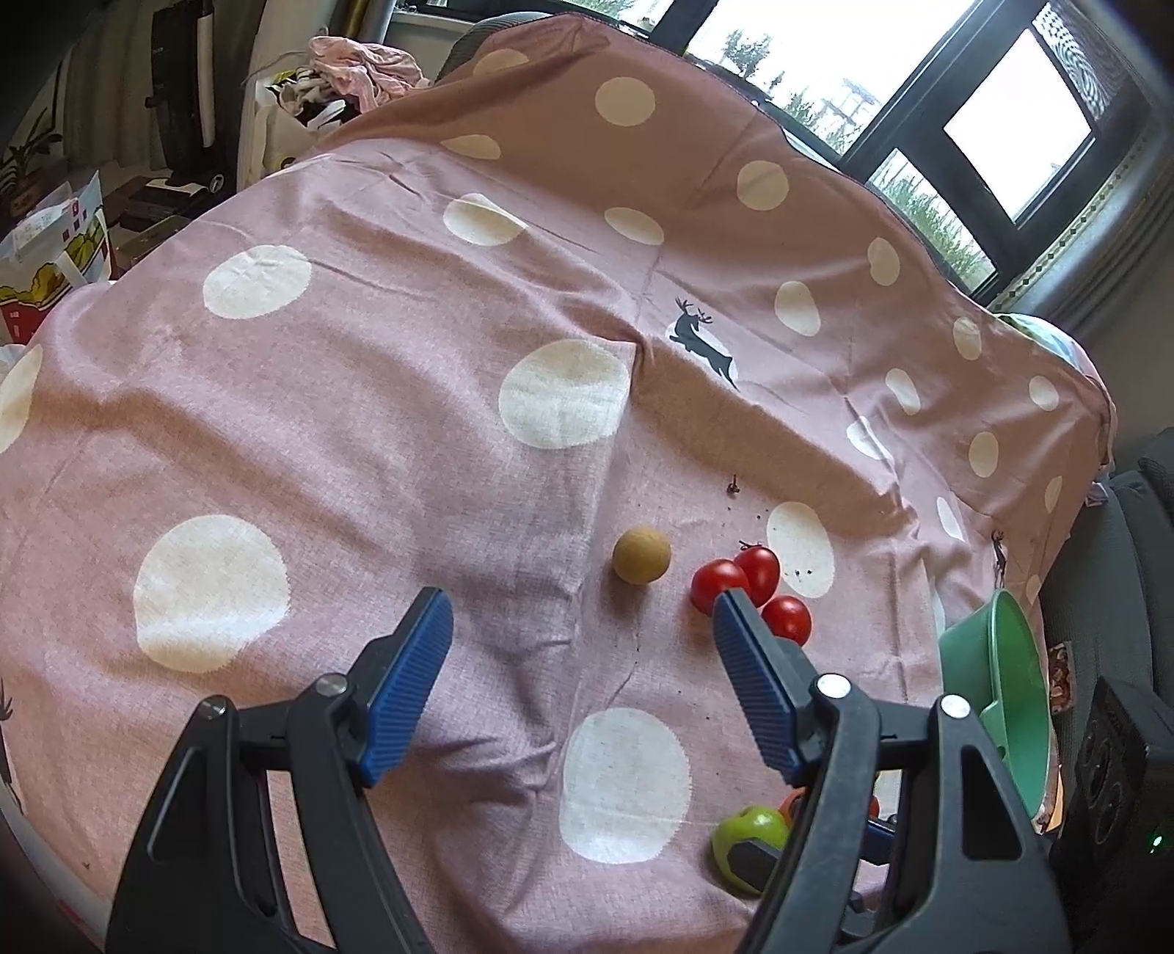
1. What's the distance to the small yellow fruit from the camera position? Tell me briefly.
Maybe 0.190 m.
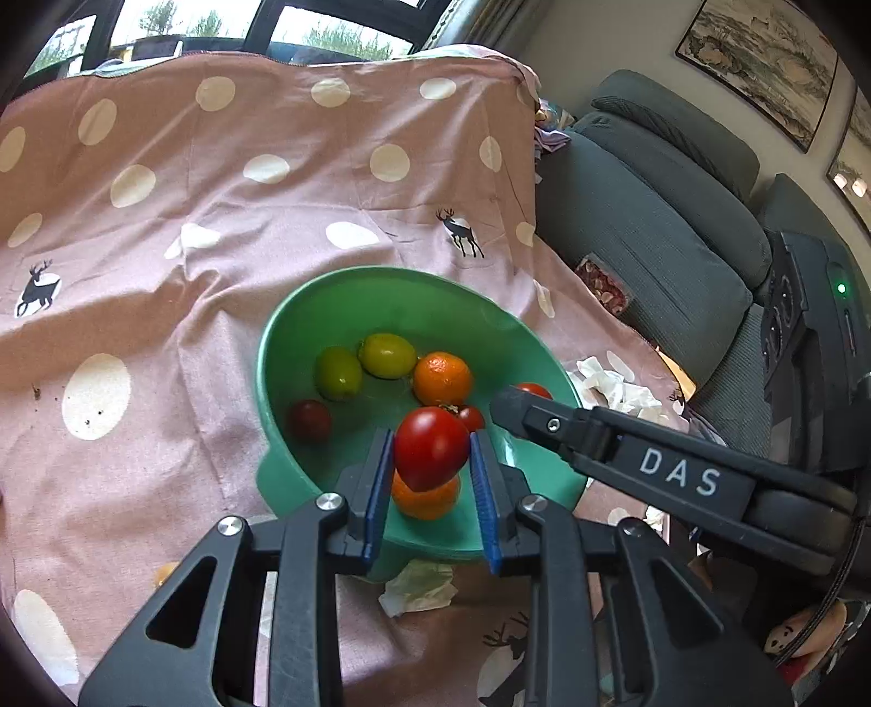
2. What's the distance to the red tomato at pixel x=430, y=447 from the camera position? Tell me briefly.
Maybe 0.108 m.
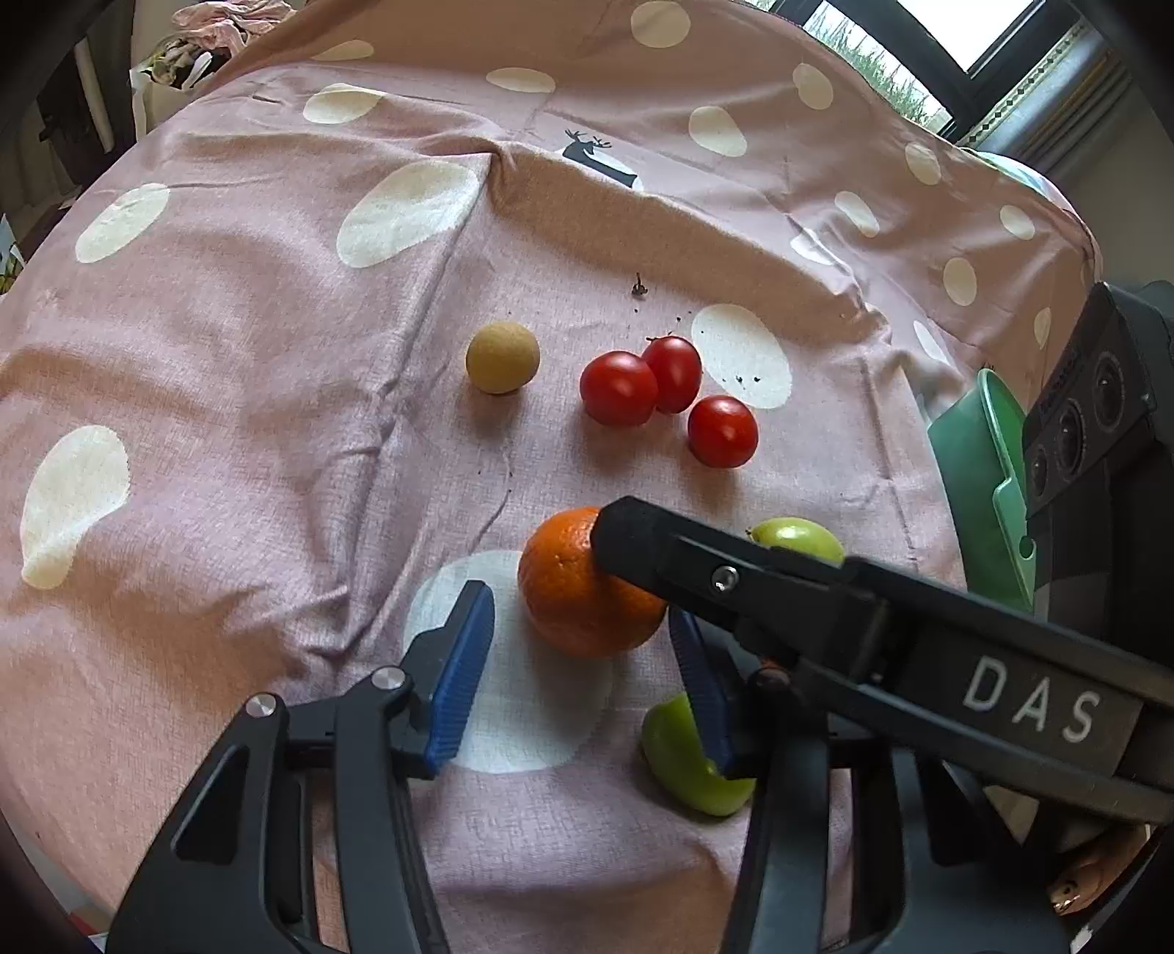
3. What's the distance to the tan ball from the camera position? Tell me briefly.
Maybe 0.146 m.
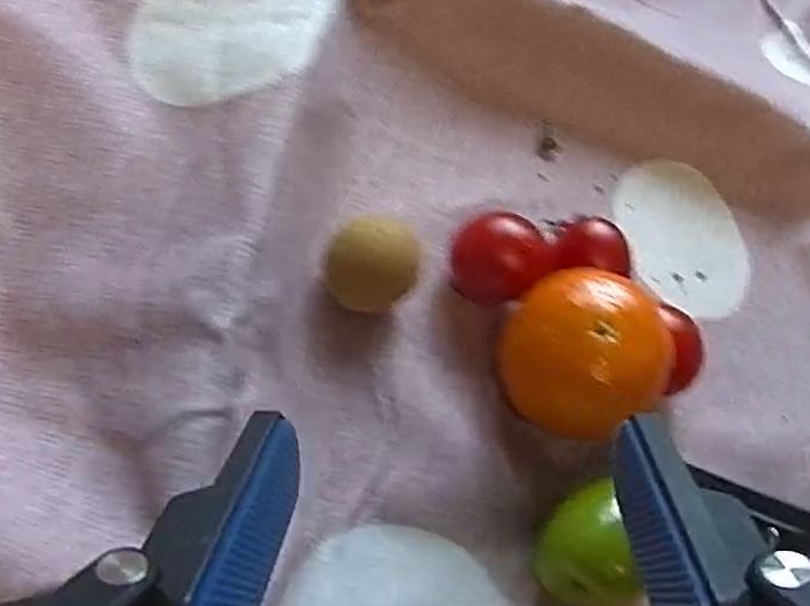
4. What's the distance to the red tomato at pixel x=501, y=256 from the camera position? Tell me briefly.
Maybe 0.199 m.
